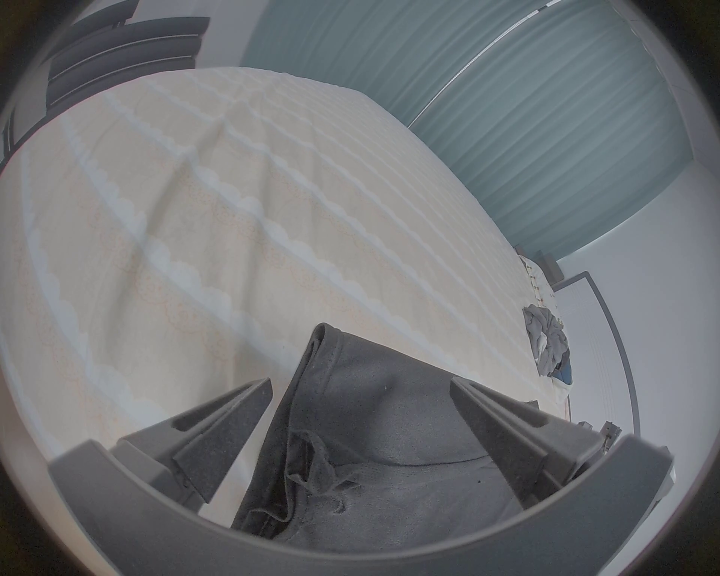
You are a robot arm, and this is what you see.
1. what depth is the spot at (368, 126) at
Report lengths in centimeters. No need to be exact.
45 centimeters
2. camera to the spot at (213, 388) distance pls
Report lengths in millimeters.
86 millimeters
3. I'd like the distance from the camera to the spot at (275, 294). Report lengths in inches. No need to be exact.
5 inches
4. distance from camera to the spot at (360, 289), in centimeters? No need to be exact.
18 centimeters
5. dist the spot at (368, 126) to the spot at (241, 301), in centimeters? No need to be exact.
59 centimeters
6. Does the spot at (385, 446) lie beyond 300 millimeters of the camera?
no
